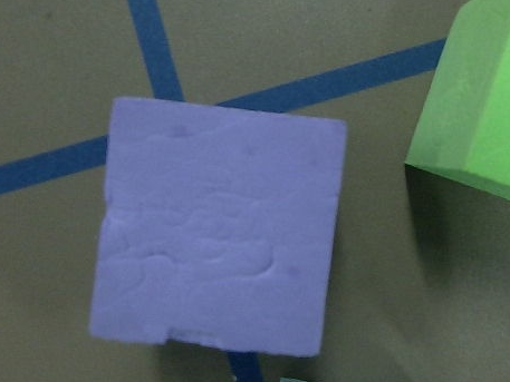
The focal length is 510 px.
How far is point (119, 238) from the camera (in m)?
0.13
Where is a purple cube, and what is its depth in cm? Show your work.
Location: (223, 194)
Endpoints: (204, 344), (231, 108)
Size in pixels = √((231 − 204)² + (344 − 108)²) = 238 px
Actual size ≈ 6.0 cm
Distance from the camera = focal length × actual size ÷ size in pixels = 510 × 6.0 ÷ 238 = 12.9 cm
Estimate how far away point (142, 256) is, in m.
0.13
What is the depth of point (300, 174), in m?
0.13
